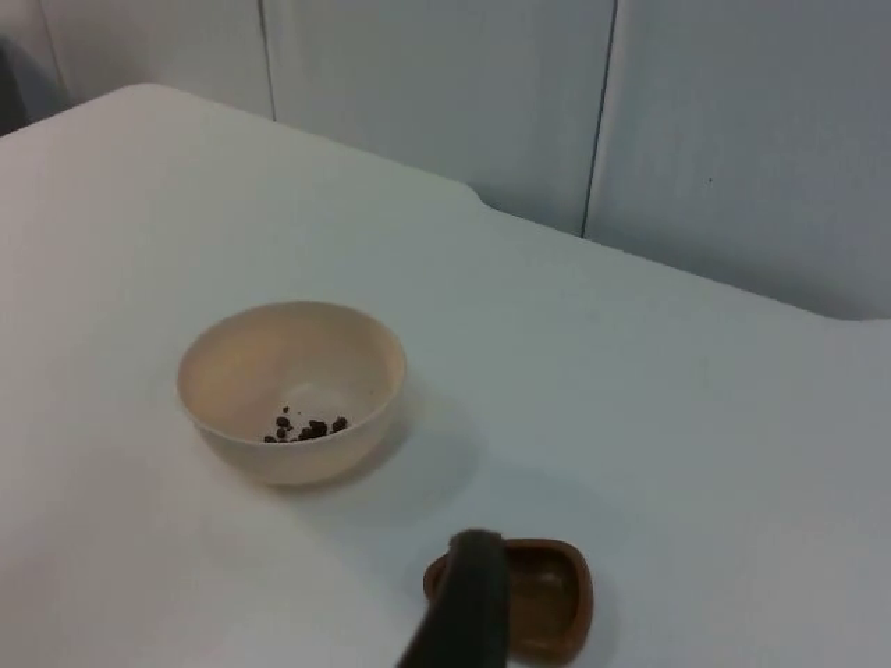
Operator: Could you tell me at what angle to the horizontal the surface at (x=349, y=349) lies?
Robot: 74 deg
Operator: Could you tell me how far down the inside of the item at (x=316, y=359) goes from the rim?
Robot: 65 mm
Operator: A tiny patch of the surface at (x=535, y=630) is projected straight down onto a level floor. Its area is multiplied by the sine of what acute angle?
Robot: 60 deg
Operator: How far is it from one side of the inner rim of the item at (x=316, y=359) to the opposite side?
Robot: 135 mm
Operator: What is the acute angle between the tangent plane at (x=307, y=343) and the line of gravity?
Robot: 15 deg
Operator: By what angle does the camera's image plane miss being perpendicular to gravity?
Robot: 52 deg
